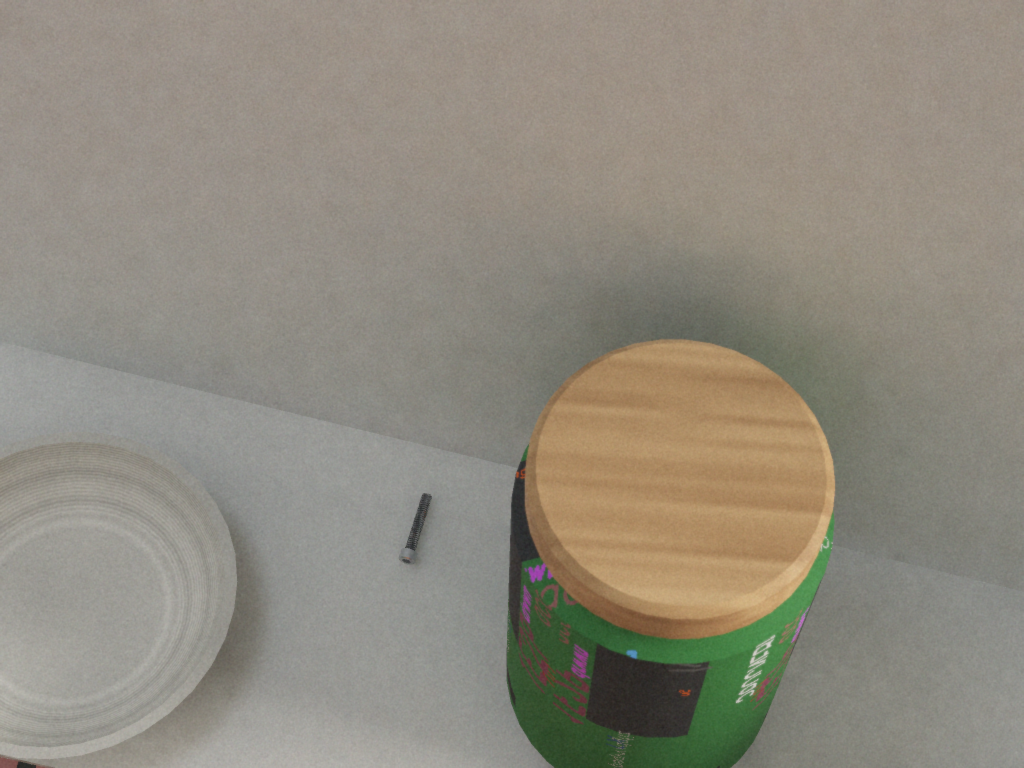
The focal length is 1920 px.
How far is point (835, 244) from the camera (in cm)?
39.6
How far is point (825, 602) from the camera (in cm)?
51.2
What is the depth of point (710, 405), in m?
0.40
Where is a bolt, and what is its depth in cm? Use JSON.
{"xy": [415, 531], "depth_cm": 51.6}
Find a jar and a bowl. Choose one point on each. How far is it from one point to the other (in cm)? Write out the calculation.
Jar: at (663, 556), depth ≈ 38.2 cm
Bowl: at (103, 591), depth ≈ 50.6 cm
Difference in the image plane ≈ 13.9 cm
Depth difference = 50.6 - 38.2 = 12.4 cm
Straight-line distance = sqrt(difference in the image plane^2 + depth difference^2) = sqrt(13.9^2 + 12.4^2) = 18.6 cm
